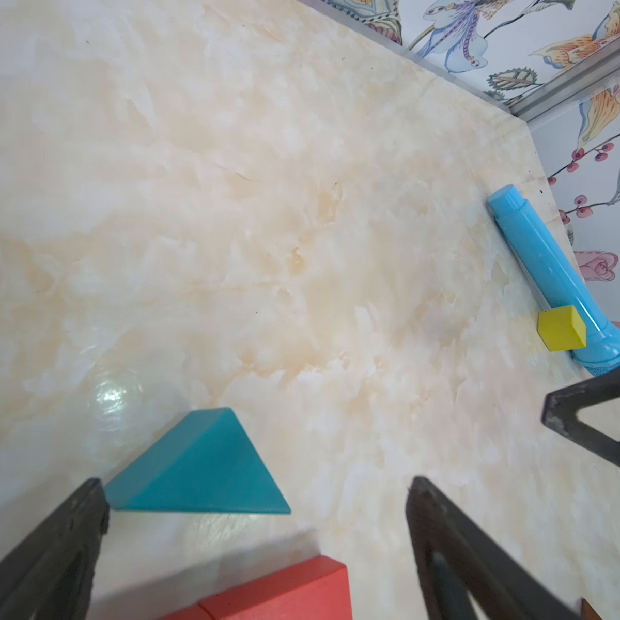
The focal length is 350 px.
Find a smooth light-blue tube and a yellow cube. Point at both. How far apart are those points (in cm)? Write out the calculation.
Smooth light-blue tube: pixel (546, 267), depth ≈ 35.3 cm
Yellow cube: pixel (560, 327), depth ≈ 34.5 cm
Offset across the image ≈ 5.7 cm
Depth offset = 35.3 - 34.5 = 0.8 cm
Total distance = sqrt(offset across the image^2 + depth offset^2) = sqrt(5.7^2 + 0.8^2) = 5.8 cm
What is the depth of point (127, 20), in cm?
16.6
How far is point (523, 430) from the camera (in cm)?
28.7
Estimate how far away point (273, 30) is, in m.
0.231
